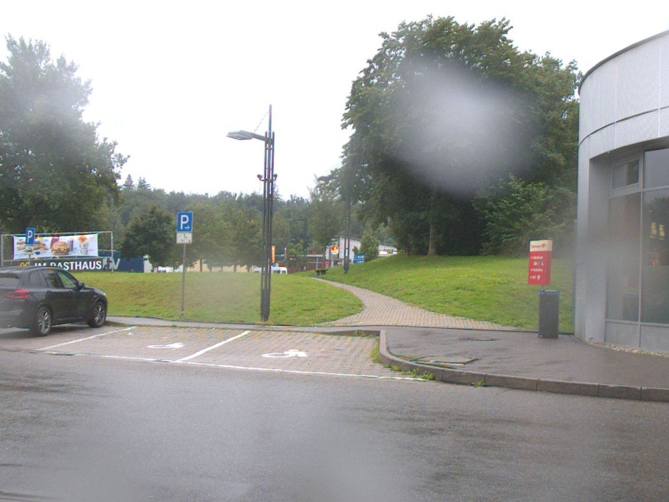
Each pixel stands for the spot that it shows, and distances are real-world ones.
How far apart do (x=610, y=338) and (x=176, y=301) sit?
1619 cm

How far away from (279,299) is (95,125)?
41546mm

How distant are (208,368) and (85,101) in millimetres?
44105

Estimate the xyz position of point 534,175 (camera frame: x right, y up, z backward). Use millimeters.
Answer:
(10537, 3757, -42976)

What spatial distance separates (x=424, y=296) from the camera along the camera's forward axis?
28.1 metres

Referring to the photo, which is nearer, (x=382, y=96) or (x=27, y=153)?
(x=382, y=96)

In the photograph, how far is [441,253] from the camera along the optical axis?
5152cm

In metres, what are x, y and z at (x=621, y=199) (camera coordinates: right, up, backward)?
(5.95, 1.01, -16.94)

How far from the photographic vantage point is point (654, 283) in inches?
608

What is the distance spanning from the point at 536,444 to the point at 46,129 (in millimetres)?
48233

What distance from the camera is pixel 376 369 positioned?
13301 mm

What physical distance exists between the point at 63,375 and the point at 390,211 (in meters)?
40.0

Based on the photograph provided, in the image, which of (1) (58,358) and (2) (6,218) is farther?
(2) (6,218)

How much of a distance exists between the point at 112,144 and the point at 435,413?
49651 mm

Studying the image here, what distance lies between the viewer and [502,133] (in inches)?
1719

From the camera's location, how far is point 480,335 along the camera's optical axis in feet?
57.8

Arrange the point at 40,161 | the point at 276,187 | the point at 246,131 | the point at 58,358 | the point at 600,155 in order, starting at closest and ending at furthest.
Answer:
the point at 58,358
the point at 600,155
the point at 246,131
the point at 276,187
the point at 40,161

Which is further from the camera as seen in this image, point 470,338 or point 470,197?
point 470,197

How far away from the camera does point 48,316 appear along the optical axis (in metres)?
20.3

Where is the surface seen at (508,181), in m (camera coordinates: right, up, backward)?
(9.38, 3.53, -43.97)

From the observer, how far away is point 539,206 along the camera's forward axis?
4078 cm

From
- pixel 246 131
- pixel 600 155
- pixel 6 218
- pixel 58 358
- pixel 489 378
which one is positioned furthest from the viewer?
pixel 6 218

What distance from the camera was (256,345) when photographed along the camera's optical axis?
56.0ft
